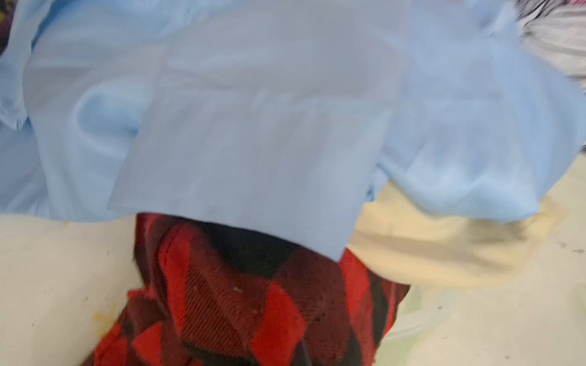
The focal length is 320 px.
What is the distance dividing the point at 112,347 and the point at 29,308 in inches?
2.85

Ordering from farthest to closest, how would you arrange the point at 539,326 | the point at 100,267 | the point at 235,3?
the point at 539,326 → the point at 235,3 → the point at 100,267

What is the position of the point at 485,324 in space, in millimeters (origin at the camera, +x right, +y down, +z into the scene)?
(180, 124, 306)

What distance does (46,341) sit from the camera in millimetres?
225

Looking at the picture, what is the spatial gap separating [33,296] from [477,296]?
1.247ft

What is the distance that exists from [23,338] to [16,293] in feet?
0.103

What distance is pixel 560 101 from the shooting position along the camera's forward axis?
0.855 feet

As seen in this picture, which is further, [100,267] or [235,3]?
[235,3]

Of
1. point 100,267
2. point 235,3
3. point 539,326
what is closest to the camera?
point 100,267

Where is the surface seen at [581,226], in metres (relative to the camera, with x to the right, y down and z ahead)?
(0.326, 0.046, 0.372)

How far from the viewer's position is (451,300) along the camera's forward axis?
30.6cm

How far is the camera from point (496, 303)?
316 millimetres

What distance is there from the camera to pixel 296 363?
7.9 cm

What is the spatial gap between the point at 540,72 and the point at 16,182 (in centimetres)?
43.2

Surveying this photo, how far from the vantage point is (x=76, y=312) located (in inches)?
9.26

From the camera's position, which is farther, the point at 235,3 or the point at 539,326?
the point at 539,326

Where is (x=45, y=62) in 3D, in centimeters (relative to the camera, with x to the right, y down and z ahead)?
(-19.2, -8.8, 23.7)

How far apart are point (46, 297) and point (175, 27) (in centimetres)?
23.0

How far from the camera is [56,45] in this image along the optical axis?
0.247 meters

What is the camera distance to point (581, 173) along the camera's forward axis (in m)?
0.400

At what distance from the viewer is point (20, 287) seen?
23.2 centimetres
